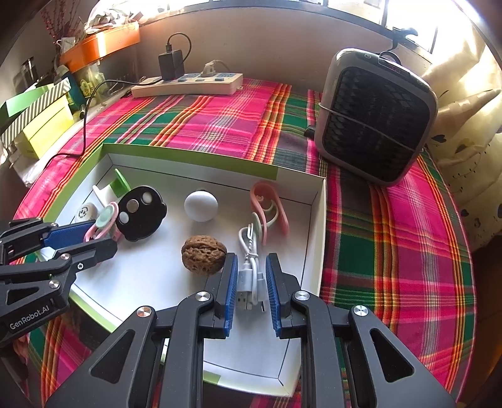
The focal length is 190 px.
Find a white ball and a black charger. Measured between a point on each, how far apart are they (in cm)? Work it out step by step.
White ball: at (201, 204), depth: about 13.6 cm
Black charger: at (171, 61), depth: about 27.6 cm
Offset across the image: about 31.6 cm
Depth offset = 27.6 - 13.6 = 14.0 cm
Distance = sqrt(offset across the image^2 + depth offset^2) = sqrt(31.6^2 + 14.0^2) = 34.6 cm
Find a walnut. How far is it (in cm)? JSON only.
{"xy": [203, 254], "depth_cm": 11.3}
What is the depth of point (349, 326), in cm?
6.1
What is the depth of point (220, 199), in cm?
16.3
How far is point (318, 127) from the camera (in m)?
0.178
